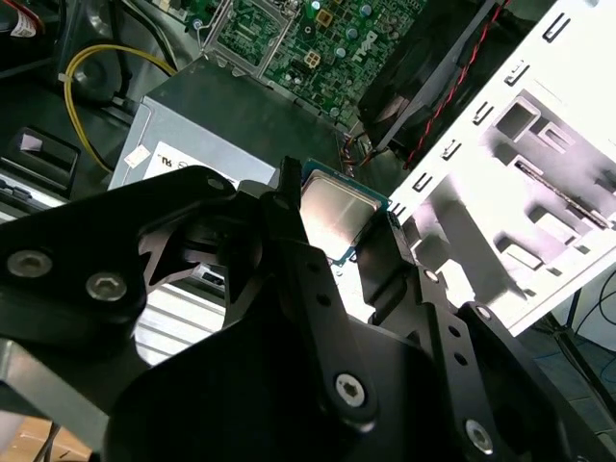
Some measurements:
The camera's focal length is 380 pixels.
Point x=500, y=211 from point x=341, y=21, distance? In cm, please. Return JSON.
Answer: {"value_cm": 25.6}
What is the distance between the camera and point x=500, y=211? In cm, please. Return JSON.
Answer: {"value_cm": 40.8}
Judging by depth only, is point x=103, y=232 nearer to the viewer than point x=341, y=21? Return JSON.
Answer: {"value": true}
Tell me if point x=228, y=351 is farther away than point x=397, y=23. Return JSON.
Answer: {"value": false}
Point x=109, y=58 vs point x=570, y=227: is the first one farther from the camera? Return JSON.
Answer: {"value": false}
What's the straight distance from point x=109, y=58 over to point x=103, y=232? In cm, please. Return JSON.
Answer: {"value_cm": 31.8}
